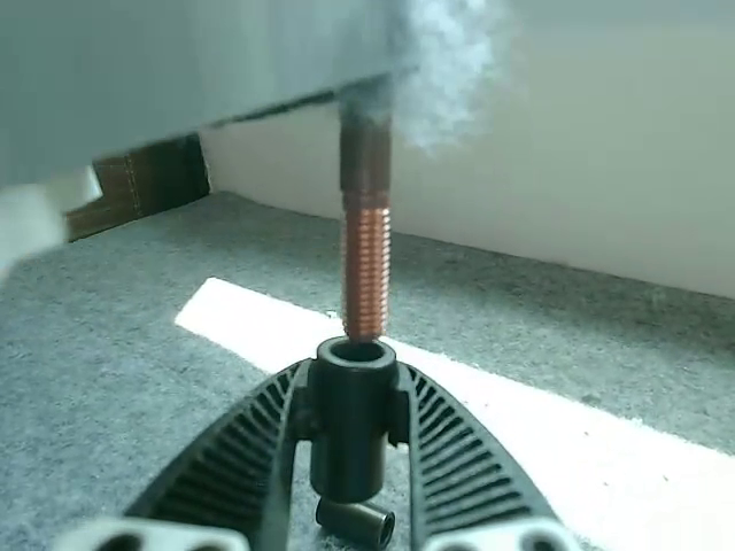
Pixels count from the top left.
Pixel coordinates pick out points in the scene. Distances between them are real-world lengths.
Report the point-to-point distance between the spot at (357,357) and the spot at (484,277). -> 36.2 cm
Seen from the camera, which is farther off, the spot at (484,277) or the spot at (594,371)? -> The spot at (484,277)
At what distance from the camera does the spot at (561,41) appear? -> 40.9 cm
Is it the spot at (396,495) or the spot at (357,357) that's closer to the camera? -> The spot at (357,357)
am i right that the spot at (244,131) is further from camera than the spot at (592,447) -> Yes
